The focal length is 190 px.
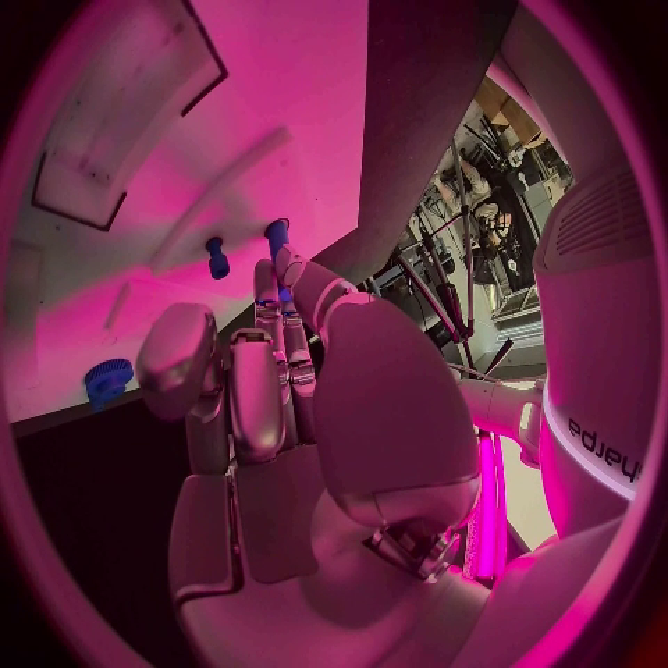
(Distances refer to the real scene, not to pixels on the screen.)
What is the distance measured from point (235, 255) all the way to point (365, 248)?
0.878 feet

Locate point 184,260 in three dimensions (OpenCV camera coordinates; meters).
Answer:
(-0.099, -0.040, 0.102)

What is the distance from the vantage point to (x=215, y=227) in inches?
3.87

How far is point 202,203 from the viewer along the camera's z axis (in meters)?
0.080

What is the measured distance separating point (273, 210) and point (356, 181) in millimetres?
81

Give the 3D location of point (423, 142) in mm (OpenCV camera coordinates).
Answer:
(94, -153, 136)

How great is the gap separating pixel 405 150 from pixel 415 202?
0.144 m

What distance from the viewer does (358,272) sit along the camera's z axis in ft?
1.567

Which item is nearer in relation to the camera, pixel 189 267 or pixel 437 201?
pixel 189 267

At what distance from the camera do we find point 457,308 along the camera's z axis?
0.588 metres

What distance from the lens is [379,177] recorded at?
16.2 cm

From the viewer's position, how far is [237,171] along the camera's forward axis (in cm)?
7.8

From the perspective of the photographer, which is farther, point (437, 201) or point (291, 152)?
point (437, 201)

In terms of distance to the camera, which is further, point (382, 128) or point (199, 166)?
point (382, 128)

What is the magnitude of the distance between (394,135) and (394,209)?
0.469ft

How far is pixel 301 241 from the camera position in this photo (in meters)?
0.185

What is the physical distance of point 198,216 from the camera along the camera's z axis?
84 millimetres
